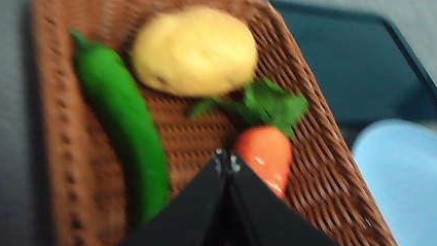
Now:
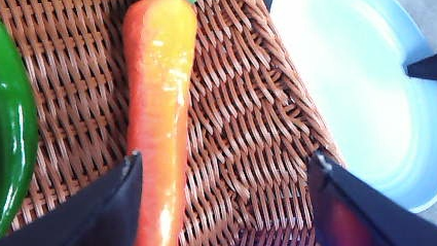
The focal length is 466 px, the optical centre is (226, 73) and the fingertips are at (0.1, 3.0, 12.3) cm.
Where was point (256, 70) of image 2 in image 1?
[337, 195]
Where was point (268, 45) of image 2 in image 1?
[348, 174]
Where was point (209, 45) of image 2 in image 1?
[298, 173]
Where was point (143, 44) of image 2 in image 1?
[249, 160]
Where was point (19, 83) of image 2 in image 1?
[162, 174]
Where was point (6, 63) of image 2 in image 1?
[156, 159]
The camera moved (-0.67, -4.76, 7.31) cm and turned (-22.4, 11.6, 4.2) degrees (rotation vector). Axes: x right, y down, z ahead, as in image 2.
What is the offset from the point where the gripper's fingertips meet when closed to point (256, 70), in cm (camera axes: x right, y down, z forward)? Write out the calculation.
In image 1: (337, 195)
Lens distortion: small
Without the rotation = (337, 195) rotated by (22.4, -11.6, -4.2) degrees = (240, 4)
Parallax in y = 4 - 70 = -66 px
Pixels from centre = 4 - 73 = -69 px
Depth = (focal length × move down - pixels from centre × move ahead) / parallax = (466 × (-4.76) - (-69) × 7.31) / (-66) = (-2218.16 - (-504.39)) / (-66) = -1713.77 / (-66) = 26.0 cm
Right of the camera = (x - centre x) × depth / focal length = (256 - 226) × 26.0 / 466 = 1.7 cm
Down from the camera = (y - centre y) × depth / focal length = (70 - 73) × 26.0 / 466 = -0.2 cm
Offset = (right, down, depth) - fingertips = (1.7, -0.2, 26.0) - (0.1, 3.0, 12.3) = (1.6, -3.2, 13.7) cm
Between the fingers? no
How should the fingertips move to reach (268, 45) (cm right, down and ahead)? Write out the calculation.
In image 1: (348, 174)
Lens distortion: small
Without the rotation = (348, 174) rotated by (22.4, -11.6, -4.2) degrees = (250, -17)
Parallax in y = -17 - 45 = -62 px
Pixels from centre = -17 - 73 = -90 px
Depth = (focal length × move down - pixels from centre × move ahead) / parallax = (466 × (-4.76) - (-90) × 7.31) / (-62) = (-2218.16 - (-657.9)) / (-62) = -1560.26 / (-62) = 25.2 cm
Right of the camera = (x - centre x) × depth / focal length = (268 - 226) × 25.2 / 466 = 2.3 cm
Down from the camera = (y - centre y) × depth / focal length = (45 - 73) × 25.2 / 466 = -1.5 cm
Offset = (right, down, depth) - fingertips = (2.3, -1.5, 25.2) - (0.1, 3.0, 12.3) = (2.2, -4.5, 12.9) cm
Between the fingers? no
